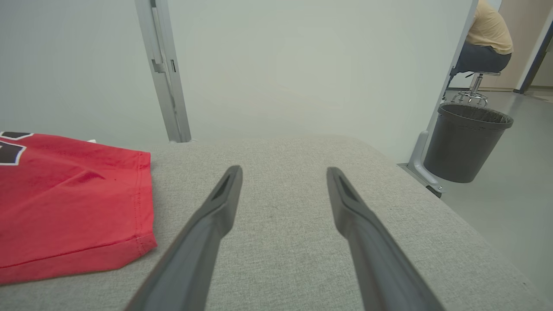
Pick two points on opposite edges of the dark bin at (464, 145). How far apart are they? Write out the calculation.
Actual size ≈ 38.1 cm
Opposite edges: (453, 181), (479, 104)
Apparent size = sqrt((479 - 453)^2 + (181 - 104)^2) = 81 px
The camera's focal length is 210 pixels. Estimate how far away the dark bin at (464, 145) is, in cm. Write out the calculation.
Depth = focal length * actual size / apparent size = 210 * 38.1 / 81 = 98.8 cm
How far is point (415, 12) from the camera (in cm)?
67.8
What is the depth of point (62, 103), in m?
0.621
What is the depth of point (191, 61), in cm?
63.2
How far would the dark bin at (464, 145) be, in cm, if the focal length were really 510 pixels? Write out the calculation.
Depth = focal length * actual size / apparent size = 510 * 38.1 / 81 = 239.9 cm
